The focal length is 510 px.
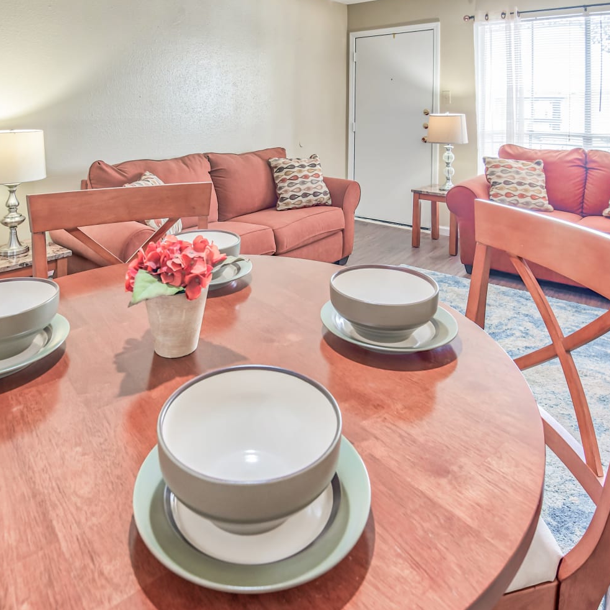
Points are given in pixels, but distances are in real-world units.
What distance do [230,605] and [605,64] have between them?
193 inches

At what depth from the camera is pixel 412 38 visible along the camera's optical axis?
506 centimetres

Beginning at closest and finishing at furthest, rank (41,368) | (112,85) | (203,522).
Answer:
(203,522)
(41,368)
(112,85)

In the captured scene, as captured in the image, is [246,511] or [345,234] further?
[345,234]

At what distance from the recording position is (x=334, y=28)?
538 cm

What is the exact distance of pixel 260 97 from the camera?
184 inches

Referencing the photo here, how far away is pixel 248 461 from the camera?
0.60 meters

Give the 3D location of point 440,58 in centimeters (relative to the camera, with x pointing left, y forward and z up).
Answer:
(-130, 493, 237)

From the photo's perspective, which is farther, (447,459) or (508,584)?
(447,459)

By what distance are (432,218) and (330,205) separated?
1.30 m

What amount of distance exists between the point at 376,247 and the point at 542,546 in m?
4.16

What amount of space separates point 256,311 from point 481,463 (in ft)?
1.92

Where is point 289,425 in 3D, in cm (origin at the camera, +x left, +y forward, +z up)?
(2, 61, -14)

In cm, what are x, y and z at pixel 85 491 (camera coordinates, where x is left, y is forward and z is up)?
(25, 58, -21)

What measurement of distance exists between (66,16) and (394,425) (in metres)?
3.61

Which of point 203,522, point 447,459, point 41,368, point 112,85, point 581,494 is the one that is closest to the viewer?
point 203,522

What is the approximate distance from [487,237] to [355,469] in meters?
0.79

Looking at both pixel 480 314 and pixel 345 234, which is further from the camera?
pixel 345 234

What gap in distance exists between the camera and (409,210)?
5505 millimetres

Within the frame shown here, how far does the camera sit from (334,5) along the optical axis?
5.31m

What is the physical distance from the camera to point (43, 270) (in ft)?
4.89

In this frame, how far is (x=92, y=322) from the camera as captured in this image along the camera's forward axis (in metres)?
1.03

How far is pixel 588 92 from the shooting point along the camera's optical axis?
4218mm
